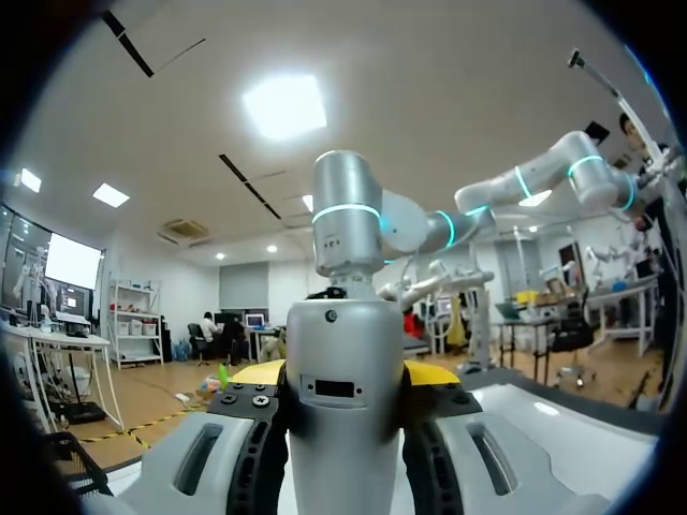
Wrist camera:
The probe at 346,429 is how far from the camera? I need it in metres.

0.07

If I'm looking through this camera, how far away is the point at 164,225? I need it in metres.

3.09

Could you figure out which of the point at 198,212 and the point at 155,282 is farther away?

point at 155,282

